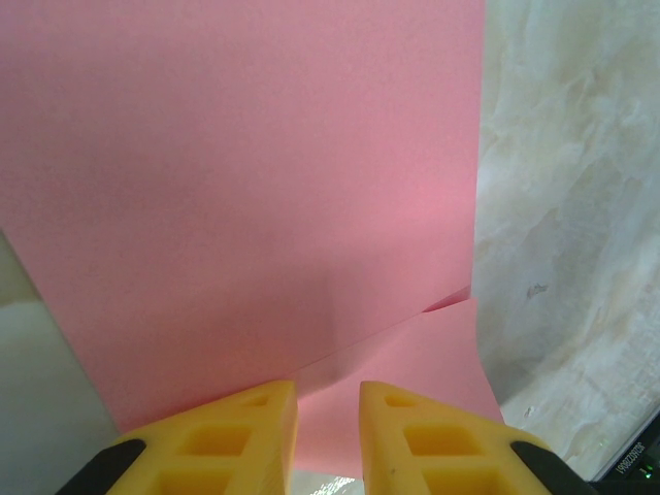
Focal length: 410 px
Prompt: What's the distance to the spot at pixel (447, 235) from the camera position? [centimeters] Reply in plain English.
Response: The depth of the spot at pixel (447, 235) is 10.7 cm.

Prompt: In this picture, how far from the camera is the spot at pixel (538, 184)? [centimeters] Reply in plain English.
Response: The camera sees the spot at pixel (538, 184) at a depth of 12.6 cm.

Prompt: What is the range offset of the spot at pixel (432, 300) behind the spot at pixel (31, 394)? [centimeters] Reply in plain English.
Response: From the camera, the spot at pixel (432, 300) is more distant than the spot at pixel (31, 394) by 5.2 cm.

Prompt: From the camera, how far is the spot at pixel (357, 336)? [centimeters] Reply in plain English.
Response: The distance from the camera to the spot at pixel (357, 336) comes out to 9.9 cm.

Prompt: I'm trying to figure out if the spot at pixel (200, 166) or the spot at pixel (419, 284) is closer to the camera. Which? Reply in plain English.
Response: For the spot at pixel (200, 166) versus the spot at pixel (419, 284), closer to the camera is the spot at pixel (200, 166).

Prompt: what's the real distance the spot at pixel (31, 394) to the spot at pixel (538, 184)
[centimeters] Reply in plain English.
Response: The actual distance between the spot at pixel (31, 394) and the spot at pixel (538, 184) is close to 13.6 cm.

